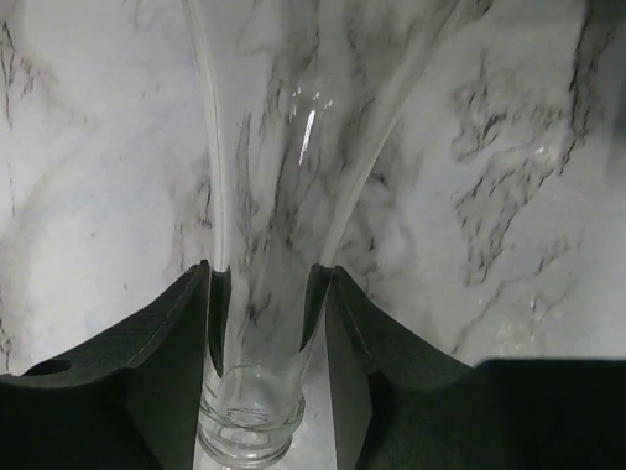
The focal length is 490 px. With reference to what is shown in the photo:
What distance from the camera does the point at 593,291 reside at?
0.157 metres

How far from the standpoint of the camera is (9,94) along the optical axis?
0.617 ft

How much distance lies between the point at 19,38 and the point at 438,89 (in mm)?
165

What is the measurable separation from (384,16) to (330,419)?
0.140 m

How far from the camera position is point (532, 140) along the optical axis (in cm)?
15.7

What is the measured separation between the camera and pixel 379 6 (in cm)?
16.0

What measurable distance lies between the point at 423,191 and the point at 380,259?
0.027 metres

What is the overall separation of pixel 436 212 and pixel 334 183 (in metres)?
0.035

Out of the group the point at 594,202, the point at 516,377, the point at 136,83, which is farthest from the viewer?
the point at 136,83

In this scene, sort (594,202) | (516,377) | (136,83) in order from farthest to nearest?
(136,83)
(594,202)
(516,377)

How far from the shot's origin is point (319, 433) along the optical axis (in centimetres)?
17.4

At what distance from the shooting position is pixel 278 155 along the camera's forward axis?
0.544 feet

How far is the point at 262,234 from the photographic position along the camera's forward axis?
0.163 metres

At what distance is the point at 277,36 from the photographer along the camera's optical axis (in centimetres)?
16.4

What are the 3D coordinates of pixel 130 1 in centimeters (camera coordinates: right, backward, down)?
(-7.0, -17.7, -8.9)

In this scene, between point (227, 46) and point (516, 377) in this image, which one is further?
point (227, 46)

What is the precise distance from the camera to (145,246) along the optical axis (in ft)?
0.595

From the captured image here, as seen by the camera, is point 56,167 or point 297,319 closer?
point 297,319

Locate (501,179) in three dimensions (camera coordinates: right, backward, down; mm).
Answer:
(61, -160, -18)

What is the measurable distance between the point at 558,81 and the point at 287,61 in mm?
88

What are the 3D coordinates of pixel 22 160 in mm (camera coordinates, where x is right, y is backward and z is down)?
(-117, -188, -30)

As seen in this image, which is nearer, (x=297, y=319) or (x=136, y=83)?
(x=297, y=319)

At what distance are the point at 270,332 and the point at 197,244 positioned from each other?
0.149 ft
